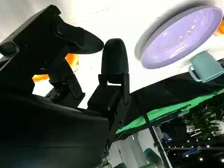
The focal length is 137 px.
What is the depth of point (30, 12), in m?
0.182
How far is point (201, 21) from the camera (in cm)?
31.7
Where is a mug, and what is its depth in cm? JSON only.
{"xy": [206, 66], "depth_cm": 47.2}
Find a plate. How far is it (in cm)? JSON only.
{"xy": [182, 37], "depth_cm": 35.4}
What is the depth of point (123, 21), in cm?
24.3
